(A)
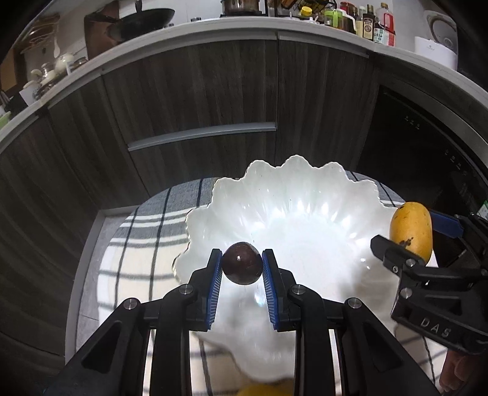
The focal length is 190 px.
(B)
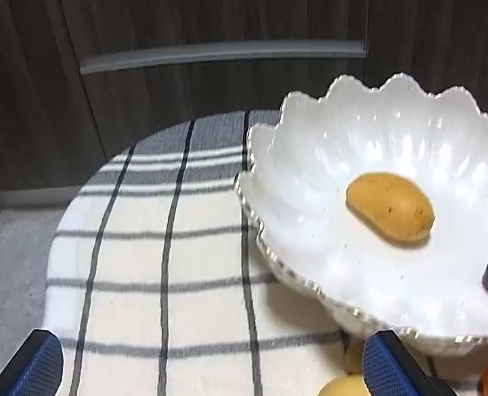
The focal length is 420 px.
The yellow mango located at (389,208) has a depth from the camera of 0.303 m.
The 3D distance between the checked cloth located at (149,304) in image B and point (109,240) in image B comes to 0.081 m.
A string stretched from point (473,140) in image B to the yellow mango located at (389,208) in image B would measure 0.146 m.
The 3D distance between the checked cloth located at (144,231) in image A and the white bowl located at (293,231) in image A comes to 0.238 m.
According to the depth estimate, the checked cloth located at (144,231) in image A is 0.282 m from the camera.
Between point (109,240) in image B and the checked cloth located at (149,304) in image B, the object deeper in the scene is point (109,240) in image B.
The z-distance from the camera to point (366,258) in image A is 0.214 m.
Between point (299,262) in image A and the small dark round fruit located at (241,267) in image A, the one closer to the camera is the small dark round fruit located at (241,267) in image A.
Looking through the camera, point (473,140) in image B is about 0.364 m away.
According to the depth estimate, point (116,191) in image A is 0.803 m from the camera.
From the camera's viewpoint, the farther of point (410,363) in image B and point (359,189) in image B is point (359,189) in image B.
